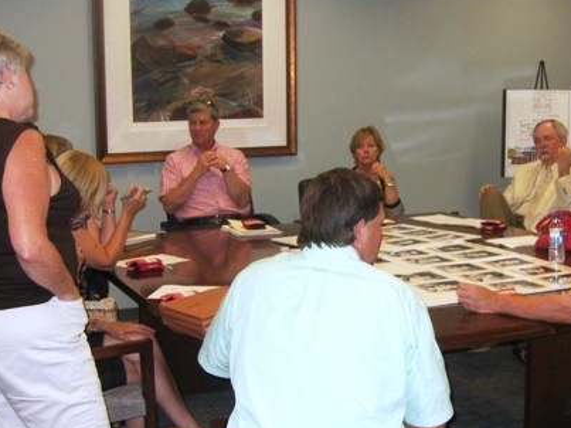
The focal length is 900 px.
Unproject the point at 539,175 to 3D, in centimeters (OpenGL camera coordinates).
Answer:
(145, 22, -509)

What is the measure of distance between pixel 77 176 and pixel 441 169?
12.6 feet

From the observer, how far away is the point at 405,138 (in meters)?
6.20

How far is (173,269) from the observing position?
3.42m

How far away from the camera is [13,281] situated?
2073 millimetres

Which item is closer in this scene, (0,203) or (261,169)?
(0,203)

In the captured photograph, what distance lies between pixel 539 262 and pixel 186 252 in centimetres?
142

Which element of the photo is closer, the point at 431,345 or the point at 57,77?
the point at 431,345

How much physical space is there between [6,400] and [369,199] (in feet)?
3.35

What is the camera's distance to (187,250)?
3.81m

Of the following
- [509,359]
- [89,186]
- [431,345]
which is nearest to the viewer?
[431,345]

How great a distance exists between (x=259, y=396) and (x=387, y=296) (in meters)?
0.31

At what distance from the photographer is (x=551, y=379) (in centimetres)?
316

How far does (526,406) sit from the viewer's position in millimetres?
3171

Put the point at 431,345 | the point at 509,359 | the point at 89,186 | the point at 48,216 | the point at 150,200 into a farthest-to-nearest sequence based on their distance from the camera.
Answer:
1. the point at 150,200
2. the point at 509,359
3. the point at 89,186
4. the point at 48,216
5. the point at 431,345

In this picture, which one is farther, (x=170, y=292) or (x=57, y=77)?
(x=57, y=77)

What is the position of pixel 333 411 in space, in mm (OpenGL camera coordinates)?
(91, -371, -1690)

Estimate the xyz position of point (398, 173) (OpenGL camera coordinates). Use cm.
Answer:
(79, 28, -622)

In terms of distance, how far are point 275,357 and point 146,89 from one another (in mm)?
3958

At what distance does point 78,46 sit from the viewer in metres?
5.31

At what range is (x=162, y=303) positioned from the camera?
2801 millimetres

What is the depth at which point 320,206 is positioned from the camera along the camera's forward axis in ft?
6.13

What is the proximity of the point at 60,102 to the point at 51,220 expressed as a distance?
10.9 feet
